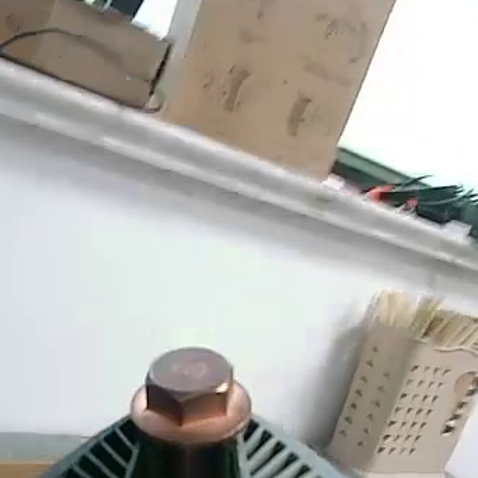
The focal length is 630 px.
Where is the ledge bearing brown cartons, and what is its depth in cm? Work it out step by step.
Position in the image: (278, 67)
Edge pixels: (174, 15), (359, 86)
Size in pixels = √((359 − 174)² + (86 − 15)²) = 198 px
Actual size ≈ 15.3 cm
Depth = focal length × actual size / size in pixels = 630 × 15.3 / 198 = 48.7 cm
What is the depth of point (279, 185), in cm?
52.1
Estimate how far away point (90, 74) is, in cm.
43.5
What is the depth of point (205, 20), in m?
0.441
